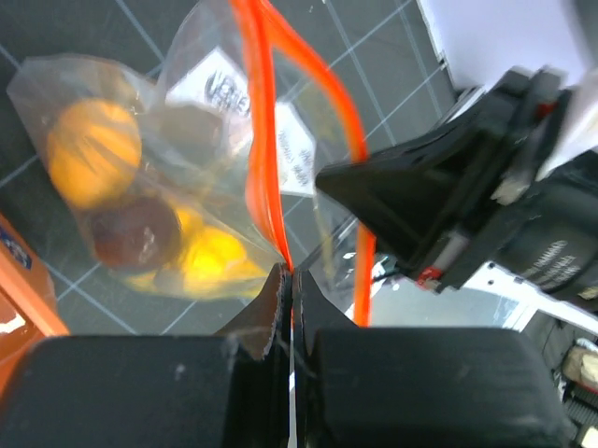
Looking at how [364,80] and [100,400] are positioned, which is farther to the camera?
[364,80]

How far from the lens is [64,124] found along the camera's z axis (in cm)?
31.3

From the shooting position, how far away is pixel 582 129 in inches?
4.58

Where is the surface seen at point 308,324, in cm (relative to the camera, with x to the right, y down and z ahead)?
(0.2, 2.2, 8.4)

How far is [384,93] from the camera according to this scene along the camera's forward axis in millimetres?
514

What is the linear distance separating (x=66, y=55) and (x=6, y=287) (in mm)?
227

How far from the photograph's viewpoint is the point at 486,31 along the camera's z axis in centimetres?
53.0

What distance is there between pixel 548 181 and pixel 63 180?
1.187 ft

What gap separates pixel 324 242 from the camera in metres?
0.516

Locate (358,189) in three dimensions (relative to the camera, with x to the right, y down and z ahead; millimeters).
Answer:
(33, -20, 207)

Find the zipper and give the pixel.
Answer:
[258,140]

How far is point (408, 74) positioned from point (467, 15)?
0.122 meters

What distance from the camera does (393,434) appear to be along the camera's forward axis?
0.029 metres

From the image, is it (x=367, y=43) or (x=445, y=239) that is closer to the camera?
(x=445, y=239)

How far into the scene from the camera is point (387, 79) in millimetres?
512

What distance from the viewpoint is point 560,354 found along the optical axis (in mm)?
3014

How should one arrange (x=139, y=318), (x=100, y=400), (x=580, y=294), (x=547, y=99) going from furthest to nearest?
(x=139, y=318)
(x=580, y=294)
(x=547, y=99)
(x=100, y=400)

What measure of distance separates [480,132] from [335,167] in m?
0.098
